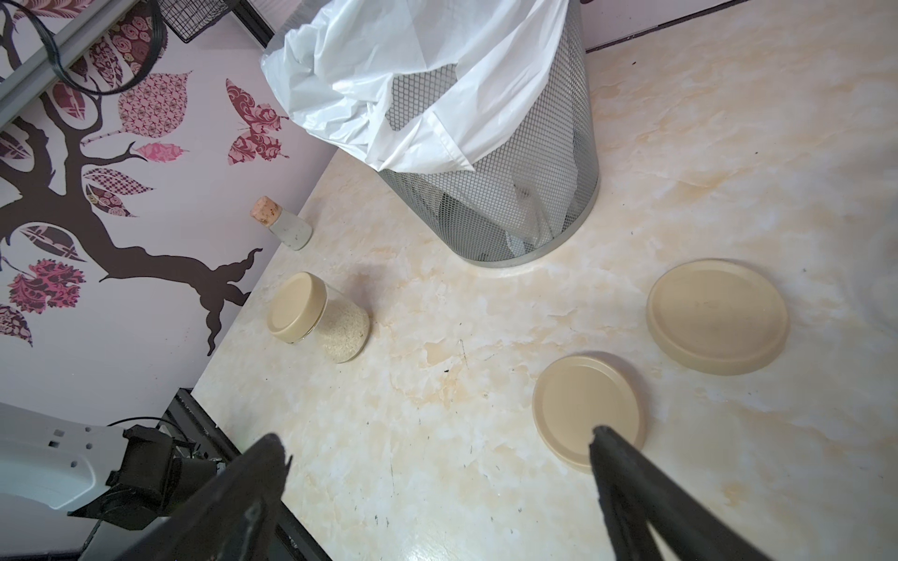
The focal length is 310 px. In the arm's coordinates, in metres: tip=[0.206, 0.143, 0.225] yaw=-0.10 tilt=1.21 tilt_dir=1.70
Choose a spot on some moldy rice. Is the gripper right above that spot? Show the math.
Moldy rice: pixel (346, 332)
Spot straight below the gripper: (586, 507)
Gap right in the picture ≈ -0.242 m
Gap up in the picture ≈ 0.182 m
Picture right, in the arm's axes = (cos(yaw), sin(yaw)) = (cos(-0.10), sin(-0.10)) = (0.995, -0.100)
Picture up, in the arm's axes = (-sin(yaw), cos(yaw)) = (0.100, 0.995)
Move = gap right · picture right + gap up · picture up = -0.242 · (0.995, -0.100) + 0.182 · (0.100, 0.995) = (-0.223, 0.205) m
New position = tip + move = (0.206, 0.143) + (-0.223, 0.205) = (-0.017, 0.348) m
Distance to move = √((-0.223)² + 0.205²) = 0.303 m
Lined up (within 0.02 m)? 0.303 ≥ 0.02, so no
